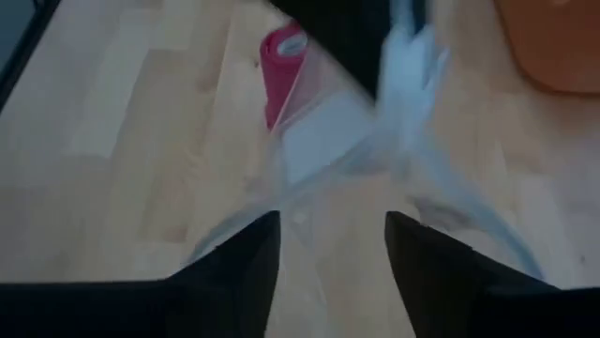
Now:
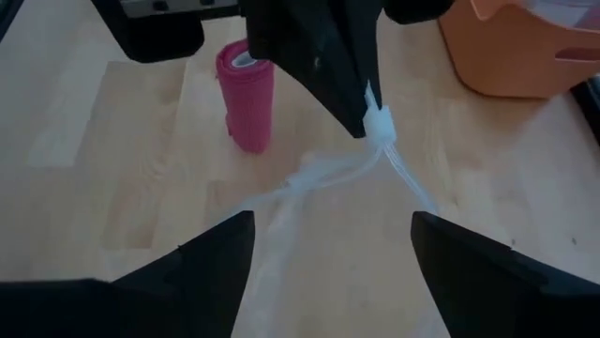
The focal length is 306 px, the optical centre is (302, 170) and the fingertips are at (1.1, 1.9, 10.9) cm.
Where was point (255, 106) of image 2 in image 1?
[298, 96]
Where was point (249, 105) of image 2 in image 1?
[291, 95]
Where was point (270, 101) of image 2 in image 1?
[314, 92]
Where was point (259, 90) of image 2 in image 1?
[303, 78]
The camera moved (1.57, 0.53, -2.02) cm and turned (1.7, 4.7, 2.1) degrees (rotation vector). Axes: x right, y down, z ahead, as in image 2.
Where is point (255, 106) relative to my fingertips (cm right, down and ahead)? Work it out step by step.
Same point in image 1: (298, 96)
Lens distortion: small, but there's too little parallax to triangulate reliably
Depth by eye ≈ 25.6 cm
Right of the camera = (x - centre x) * depth / focal length = (255 - 302) * 25.6 / 306 = -3.9 cm
Down from the camera = (y - centre y) * depth / focal length = (106 - 170) * 25.6 / 306 = -5.4 cm
From the fingertips = (right, down, depth) - fingertips = (-3.9, -5.4, 25.6) - (1.1, 1.9, 10.9) = (-5.0, -7.3, 14.7) cm
Would closing now pinch that exact spot? no
